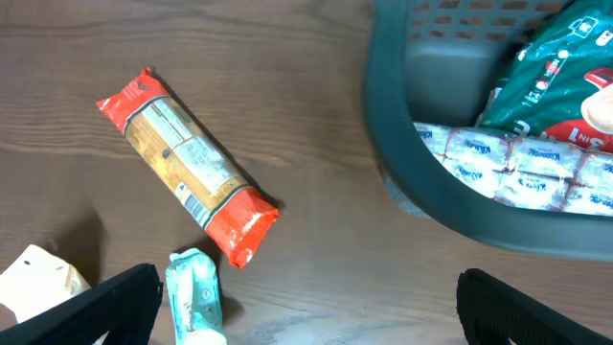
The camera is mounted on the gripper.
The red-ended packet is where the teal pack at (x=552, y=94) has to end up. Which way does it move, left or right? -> left
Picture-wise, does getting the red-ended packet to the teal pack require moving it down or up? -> up
